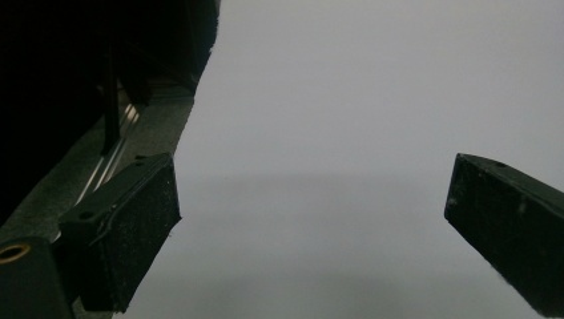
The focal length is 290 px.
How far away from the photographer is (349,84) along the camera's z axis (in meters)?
0.239

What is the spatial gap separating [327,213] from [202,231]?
0.222 feet

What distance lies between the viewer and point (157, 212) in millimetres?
83

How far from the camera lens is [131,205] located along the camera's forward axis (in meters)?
0.069

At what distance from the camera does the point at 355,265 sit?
0.444 feet

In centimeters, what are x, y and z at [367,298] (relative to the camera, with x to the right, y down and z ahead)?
(3.8, 6.1, 12.5)

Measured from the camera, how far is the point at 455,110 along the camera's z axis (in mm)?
207

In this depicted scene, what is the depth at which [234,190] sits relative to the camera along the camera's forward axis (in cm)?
17.0

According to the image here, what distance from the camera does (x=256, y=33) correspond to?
1.045 ft

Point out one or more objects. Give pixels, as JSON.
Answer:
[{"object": "metal rail", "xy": [112, 158]}]

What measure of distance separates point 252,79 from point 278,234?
0.153 metres

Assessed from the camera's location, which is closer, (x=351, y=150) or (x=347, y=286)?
(x=347, y=286)

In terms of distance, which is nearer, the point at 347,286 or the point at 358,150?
the point at 347,286

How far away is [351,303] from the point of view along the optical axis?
0.407ft

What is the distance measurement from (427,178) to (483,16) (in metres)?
0.263

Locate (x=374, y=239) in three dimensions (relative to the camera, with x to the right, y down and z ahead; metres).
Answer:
(0.047, 0.040, 0.143)

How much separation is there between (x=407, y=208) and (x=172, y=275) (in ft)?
0.411

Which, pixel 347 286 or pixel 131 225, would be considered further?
pixel 347 286
